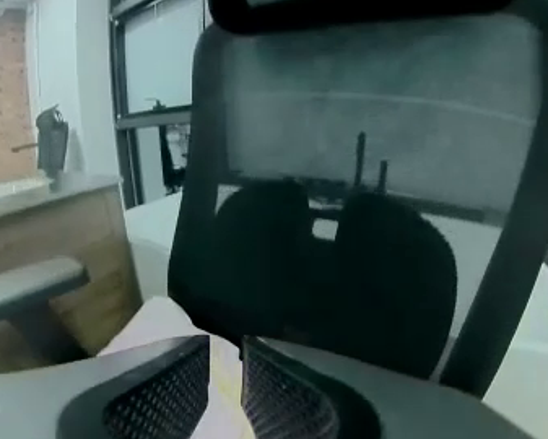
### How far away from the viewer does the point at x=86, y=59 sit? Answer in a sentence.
The point at x=86, y=59 appears at a camera distance of 124.8 centimeters.

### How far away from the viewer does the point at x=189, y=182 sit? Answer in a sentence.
The point at x=189, y=182 appears at a camera distance of 35.3 centimeters.

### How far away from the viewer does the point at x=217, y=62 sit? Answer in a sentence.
The point at x=217, y=62 appears at a camera distance of 32.7 centimeters.

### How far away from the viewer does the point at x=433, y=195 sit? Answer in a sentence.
The point at x=433, y=195 appears at a camera distance of 22.7 centimeters.

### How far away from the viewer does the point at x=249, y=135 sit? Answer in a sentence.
The point at x=249, y=135 appears at a camera distance of 31.1 centimeters.

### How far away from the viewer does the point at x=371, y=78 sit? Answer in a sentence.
The point at x=371, y=78 appears at a camera distance of 24.1 centimeters.

